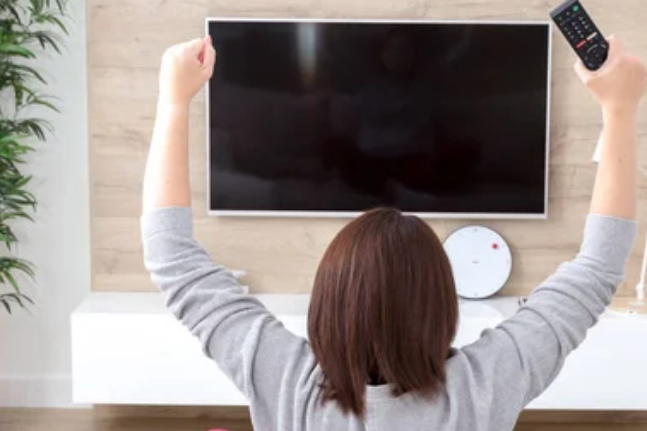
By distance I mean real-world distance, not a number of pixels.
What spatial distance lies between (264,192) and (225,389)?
2.36ft

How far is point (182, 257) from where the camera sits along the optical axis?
75.0 inches

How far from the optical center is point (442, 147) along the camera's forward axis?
14.9 feet

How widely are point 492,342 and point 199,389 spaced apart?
106 inches

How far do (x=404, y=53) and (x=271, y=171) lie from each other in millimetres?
633

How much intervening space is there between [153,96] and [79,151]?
0.34 metres

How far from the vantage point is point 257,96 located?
4554 millimetres

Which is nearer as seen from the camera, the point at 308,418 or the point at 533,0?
the point at 308,418

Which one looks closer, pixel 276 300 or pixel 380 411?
pixel 380 411

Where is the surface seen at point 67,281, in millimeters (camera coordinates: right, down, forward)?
(-946, 244, 4789)

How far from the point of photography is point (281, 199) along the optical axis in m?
4.61

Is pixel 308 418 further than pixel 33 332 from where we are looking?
No

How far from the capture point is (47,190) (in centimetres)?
473

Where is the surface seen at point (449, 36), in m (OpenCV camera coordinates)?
(0.44, -0.63, 4.49)

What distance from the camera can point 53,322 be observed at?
4824mm

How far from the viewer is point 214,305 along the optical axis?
6.19ft

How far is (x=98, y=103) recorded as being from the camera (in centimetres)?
464

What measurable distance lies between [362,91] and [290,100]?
256 mm

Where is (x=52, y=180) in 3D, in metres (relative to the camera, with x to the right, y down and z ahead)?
(-0.99, -0.13, 4.73)

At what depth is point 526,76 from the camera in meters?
4.49

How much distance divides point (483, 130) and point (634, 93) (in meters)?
2.63
